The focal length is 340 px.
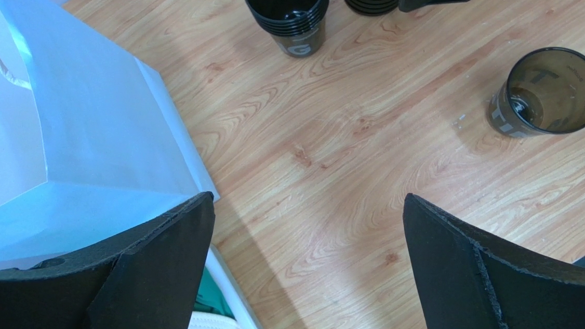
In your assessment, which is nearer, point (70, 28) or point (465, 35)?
point (70, 28)

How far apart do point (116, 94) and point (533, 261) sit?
0.344 metres

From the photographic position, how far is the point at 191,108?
485 mm

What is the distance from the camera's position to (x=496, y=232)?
394 mm

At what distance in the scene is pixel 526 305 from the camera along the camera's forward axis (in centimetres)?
6.2

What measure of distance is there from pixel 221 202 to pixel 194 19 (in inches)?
10.72

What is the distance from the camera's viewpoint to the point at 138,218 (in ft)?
1.127

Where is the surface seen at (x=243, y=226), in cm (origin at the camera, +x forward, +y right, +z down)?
(45.2, -6.4, 8.2)

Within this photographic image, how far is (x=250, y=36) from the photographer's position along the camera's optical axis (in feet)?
1.579

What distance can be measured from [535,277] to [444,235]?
0.040 meters

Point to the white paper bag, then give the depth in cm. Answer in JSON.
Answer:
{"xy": [74, 141], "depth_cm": 23.0}

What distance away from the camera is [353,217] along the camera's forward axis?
1.401 feet

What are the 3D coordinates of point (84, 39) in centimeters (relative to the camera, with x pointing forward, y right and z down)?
(32.6, -19.7, -11.8)

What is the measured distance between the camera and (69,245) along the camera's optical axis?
0.311m

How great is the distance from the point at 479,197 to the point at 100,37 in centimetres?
47.5

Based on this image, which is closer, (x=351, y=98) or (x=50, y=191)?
(x=50, y=191)

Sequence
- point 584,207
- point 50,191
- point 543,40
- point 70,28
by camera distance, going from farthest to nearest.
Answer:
point 543,40 > point 584,207 > point 70,28 > point 50,191

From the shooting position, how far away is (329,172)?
1.440 ft
